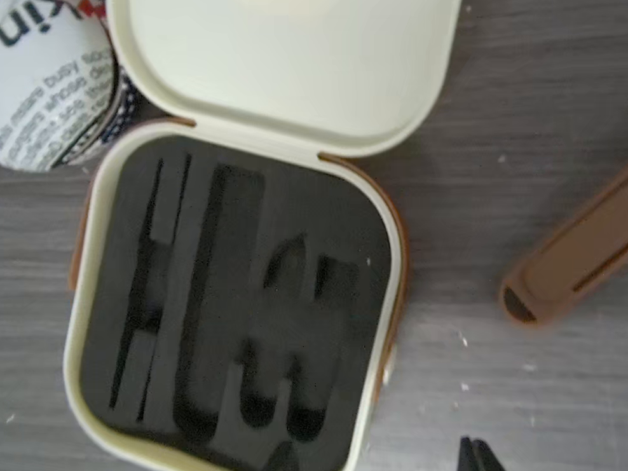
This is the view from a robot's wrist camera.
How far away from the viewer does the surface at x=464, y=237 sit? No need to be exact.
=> The camera is 14 centimeters from the surface at x=464, y=237.
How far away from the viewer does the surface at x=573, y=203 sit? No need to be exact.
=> The camera is 12 centimeters from the surface at x=573, y=203.
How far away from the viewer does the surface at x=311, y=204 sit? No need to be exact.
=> The camera is 14 centimeters from the surface at x=311, y=204.
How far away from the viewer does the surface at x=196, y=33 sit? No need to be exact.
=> The camera is 14 centimeters from the surface at x=196, y=33.
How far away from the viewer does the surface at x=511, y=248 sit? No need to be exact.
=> The camera is 13 centimeters from the surface at x=511, y=248.
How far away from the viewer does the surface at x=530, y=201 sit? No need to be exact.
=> The camera is 13 centimeters from the surface at x=530, y=201.
